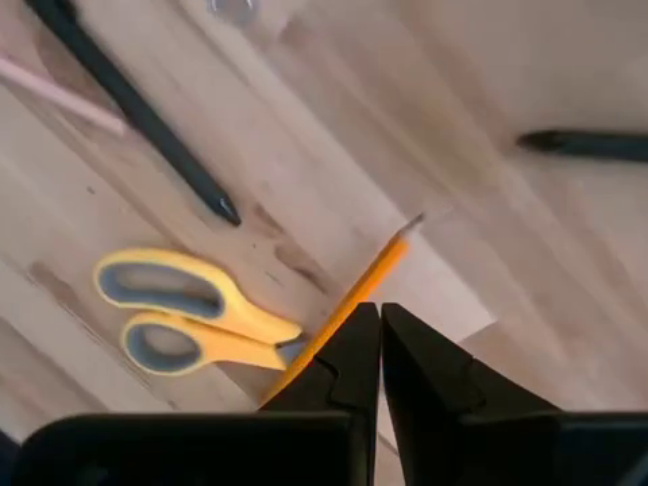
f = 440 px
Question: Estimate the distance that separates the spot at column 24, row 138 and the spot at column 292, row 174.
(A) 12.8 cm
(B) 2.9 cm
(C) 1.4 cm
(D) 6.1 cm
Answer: (A)

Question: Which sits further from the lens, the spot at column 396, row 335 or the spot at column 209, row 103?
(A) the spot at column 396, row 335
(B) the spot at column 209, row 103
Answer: (B)

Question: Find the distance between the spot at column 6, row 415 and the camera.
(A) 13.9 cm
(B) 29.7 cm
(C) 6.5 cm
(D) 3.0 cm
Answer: (B)

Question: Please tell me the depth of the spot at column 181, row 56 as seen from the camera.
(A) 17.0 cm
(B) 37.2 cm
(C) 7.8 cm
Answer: (A)

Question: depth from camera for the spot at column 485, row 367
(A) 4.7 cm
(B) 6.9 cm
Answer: (B)

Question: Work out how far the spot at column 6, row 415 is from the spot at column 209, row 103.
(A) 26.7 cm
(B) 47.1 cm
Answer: (A)

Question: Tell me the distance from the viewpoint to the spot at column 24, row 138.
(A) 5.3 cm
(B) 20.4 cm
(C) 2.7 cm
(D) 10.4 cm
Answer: (B)

